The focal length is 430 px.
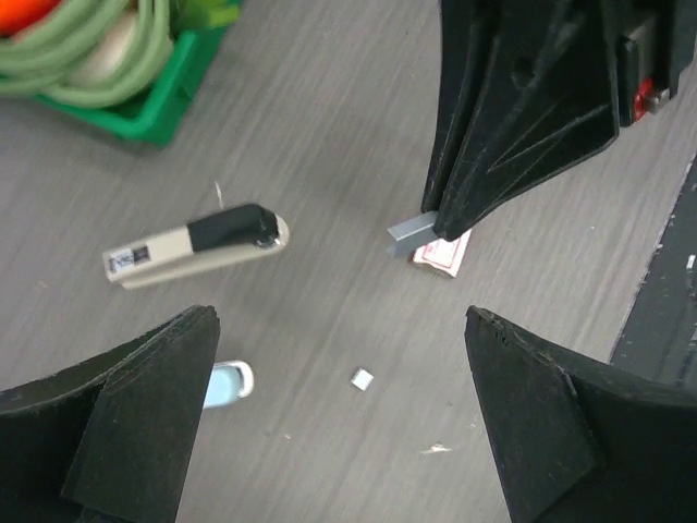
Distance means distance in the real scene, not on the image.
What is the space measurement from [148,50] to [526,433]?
362 millimetres

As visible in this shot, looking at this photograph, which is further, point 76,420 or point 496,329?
point 496,329

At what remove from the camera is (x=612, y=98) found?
0.492 ft

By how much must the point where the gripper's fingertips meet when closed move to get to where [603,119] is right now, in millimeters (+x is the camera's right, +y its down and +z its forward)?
(101, -74, 13)

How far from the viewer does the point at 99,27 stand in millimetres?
308

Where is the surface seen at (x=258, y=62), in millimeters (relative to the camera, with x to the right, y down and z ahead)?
(-88, -194, 410)

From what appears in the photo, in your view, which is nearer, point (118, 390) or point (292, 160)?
point (118, 390)

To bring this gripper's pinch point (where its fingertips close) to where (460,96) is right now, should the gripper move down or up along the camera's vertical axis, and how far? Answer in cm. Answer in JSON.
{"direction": "up", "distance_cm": 8.1}

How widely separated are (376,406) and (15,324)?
0.326 meters

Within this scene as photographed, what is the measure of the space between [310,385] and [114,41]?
315 millimetres

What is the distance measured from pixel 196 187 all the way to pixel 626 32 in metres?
0.345

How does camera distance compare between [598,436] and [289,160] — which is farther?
[289,160]

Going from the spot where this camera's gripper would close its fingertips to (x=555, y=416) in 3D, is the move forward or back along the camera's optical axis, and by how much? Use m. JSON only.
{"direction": "back", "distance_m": 0.062}

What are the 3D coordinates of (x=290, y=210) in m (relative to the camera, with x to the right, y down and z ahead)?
(-0.054, -0.048, 0.387)

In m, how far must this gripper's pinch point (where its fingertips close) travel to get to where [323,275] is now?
0.230

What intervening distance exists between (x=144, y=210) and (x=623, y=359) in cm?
44.3

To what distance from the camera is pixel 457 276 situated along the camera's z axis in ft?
1.237

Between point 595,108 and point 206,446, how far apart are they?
1.180ft

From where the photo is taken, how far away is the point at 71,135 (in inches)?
15.77

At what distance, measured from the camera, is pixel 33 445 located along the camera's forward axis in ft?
0.202

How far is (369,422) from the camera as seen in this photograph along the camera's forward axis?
35.9 centimetres

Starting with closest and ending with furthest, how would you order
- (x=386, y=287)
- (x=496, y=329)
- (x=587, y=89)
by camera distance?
(x=496, y=329) → (x=587, y=89) → (x=386, y=287)

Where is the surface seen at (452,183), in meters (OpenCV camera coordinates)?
(0.042, -0.033, 0.174)

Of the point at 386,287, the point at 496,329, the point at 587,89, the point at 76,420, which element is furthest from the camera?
the point at 386,287

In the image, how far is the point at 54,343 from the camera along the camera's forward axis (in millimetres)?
372

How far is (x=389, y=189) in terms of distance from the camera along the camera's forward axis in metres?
0.390

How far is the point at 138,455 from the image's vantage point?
93 mm
